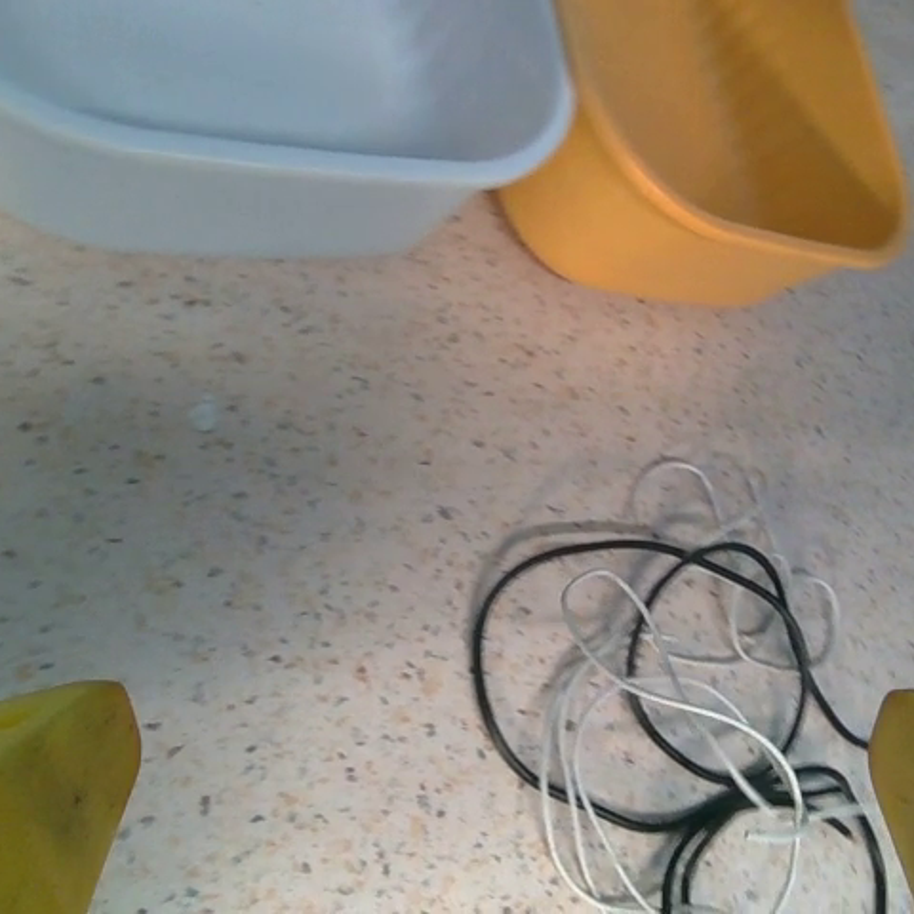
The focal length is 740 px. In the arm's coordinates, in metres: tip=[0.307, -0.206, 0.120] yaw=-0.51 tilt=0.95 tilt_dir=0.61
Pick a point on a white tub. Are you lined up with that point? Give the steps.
White tub: at (358, 84)
Where the gripper would land if it went straight down: (271, 723)
Error right in the image ≈ 0.003 m
Error up in the image ≈ 0.197 m
Image right, in the arm's axes = (cos(yaw), sin(yaw)) = (cos(-0.51), sin(-0.51)) = (0.873, -0.488)
Image up, in the arm's axes = (-sin(yaw), cos(yaw)) = (0.488, 0.873)
Move = error right × image right + error up × image up = 0.003 × (0.873, -0.488) + 0.197 × (0.488, 0.873) = (0.099, 0.171) m
Target = tip + move = (0.307, -0.206) + (0.099, 0.171) = (0.406, -0.035) m
Distance to move = √(0.099² + 0.171²) = 0.198 m
Lined up (within 0.02 m)? 0.198 ≥ 0.02, so no
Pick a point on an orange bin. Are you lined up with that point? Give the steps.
Orange bin: at (726, 170)
Where the gripper would land if it went straight down: (271, 723)
Error right in the image ≈ 0.174 m
Error up in the image ≈ 0.235 m
Image right, in the arm's axes = (cos(yaw), sin(yaw)) = (cos(-0.51), sin(-0.51)) = (0.873, -0.488)
Image up, in the arm's axes = (-sin(yaw), cos(yaw)) = (0.488, 0.873)
Move = error right × image right + error up × image up = 0.174 × (0.873, -0.488) + 0.235 × (0.488, 0.873) = (0.267, 0.120) m
Target = tip + move = (0.307, -0.206) + (0.267, 0.120) = (0.574, -0.086) m
Distance to move = √(0.267² + 0.120²) = 0.293 m
Lined up (within 0.02 m)? 0.293 ≥ 0.02, so no
